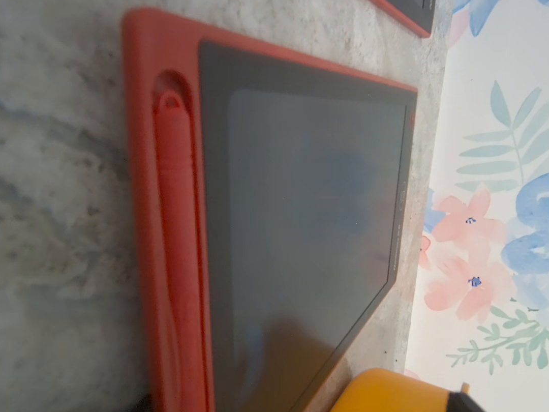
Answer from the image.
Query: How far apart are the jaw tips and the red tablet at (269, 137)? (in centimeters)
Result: roughly 7 centimeters
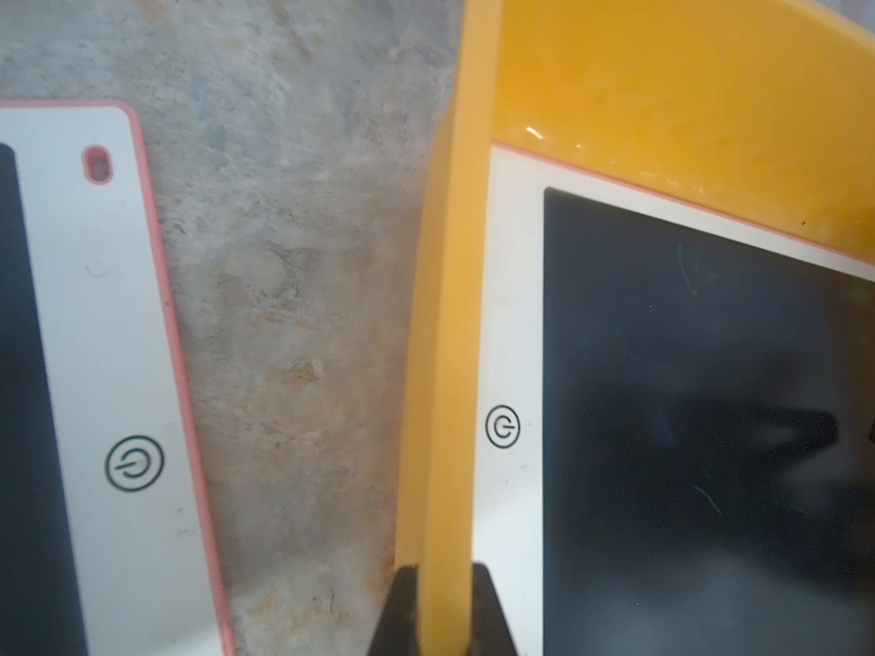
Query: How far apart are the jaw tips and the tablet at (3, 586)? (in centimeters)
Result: roughly 10 centimeters
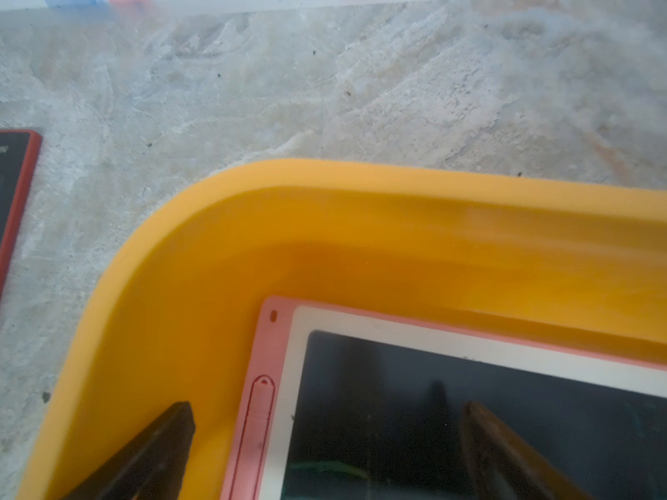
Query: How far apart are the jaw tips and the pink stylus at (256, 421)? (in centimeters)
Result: roughly 4 centimeters
